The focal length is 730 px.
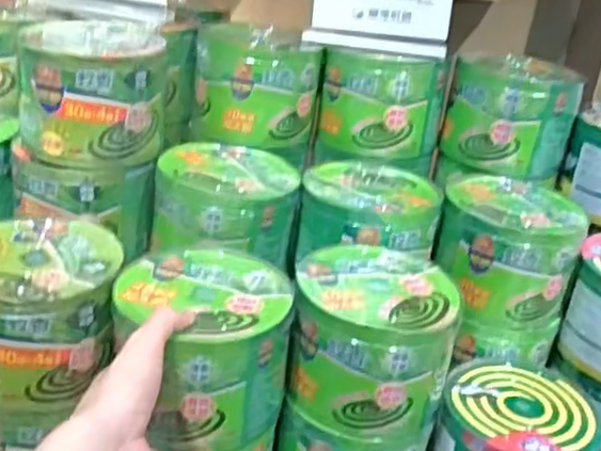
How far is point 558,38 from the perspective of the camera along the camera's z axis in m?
1.132

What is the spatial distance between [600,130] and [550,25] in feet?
1.367

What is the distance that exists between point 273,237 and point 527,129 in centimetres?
28.8

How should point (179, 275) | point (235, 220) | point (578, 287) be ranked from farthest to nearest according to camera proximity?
point (578, 287)
point (235, 220)
point (179, 275)

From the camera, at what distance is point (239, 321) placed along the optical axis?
20.83 inches

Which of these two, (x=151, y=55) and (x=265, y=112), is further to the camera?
(x=265, y=112)

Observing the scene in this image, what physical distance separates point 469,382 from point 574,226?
17.6 centimetres

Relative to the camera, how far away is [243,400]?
1.755 feet

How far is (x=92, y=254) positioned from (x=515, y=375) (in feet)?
1.295

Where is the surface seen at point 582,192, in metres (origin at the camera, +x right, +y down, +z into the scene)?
(0.304, -0.036, 0.796)

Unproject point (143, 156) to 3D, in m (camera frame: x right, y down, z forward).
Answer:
(-0.149, -0.066, 0.692)

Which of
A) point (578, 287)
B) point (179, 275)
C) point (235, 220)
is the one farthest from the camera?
point (578, 287)

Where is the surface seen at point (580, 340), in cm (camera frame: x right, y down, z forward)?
(27.8, 11.5, 73.0)

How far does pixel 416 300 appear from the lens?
0.583m

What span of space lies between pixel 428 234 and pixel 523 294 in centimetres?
10.9

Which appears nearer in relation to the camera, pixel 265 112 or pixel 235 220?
pixel 235 220

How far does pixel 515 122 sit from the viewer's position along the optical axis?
75.1cm

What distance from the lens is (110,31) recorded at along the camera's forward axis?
27.57 inches

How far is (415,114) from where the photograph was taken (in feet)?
2.507

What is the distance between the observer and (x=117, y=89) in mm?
634

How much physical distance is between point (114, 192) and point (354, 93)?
0.867 feet

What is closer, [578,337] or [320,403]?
[320,403]

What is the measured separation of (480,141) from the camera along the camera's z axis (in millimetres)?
775
